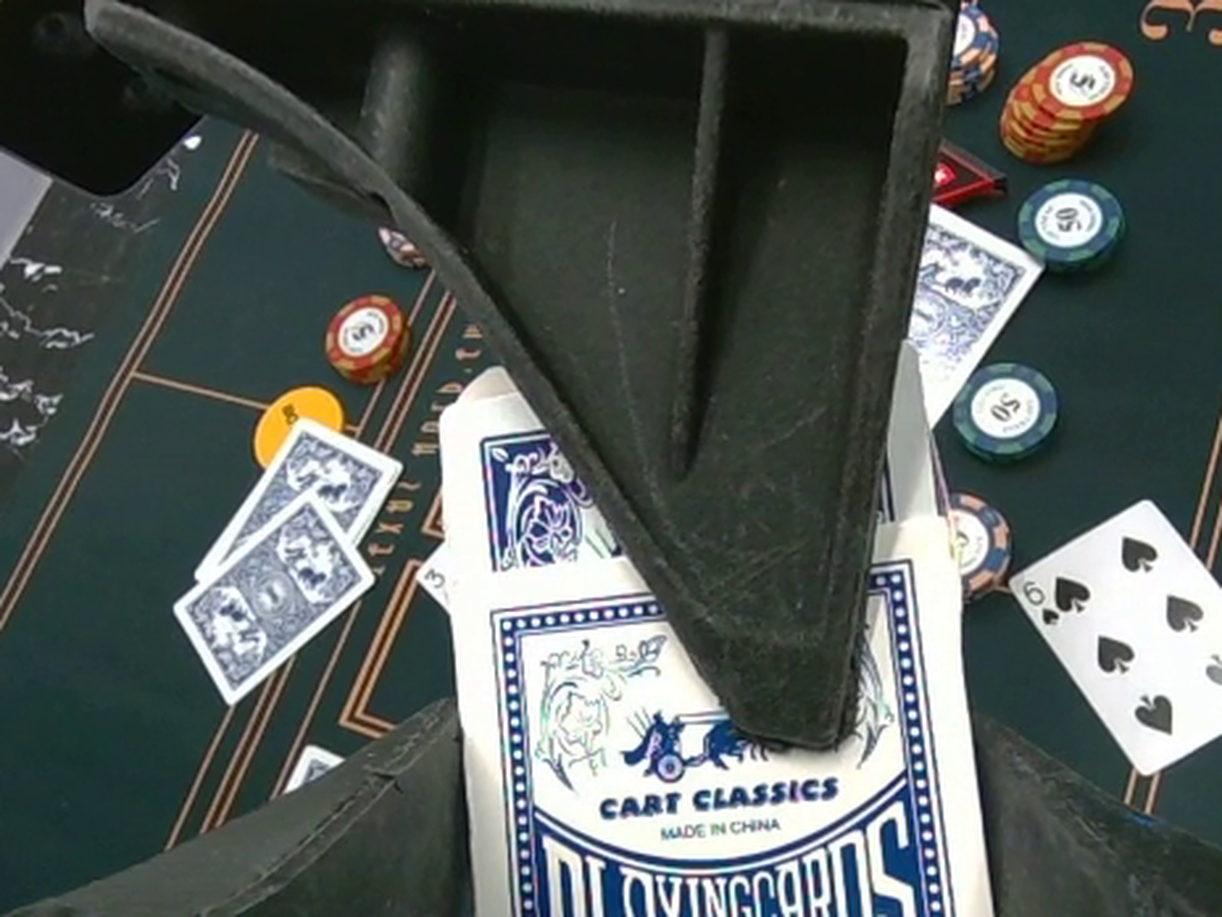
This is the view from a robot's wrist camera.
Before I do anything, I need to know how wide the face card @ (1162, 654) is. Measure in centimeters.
approximately 6.2 centimeters
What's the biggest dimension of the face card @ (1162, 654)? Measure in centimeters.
approximately 8.8 centimeters
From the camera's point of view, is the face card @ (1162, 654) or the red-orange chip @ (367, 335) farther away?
the red-orange chip
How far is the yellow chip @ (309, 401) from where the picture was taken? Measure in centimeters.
approximately 49.9 centimeters
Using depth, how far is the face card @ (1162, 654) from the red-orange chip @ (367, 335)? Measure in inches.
approximately 15.0 inches
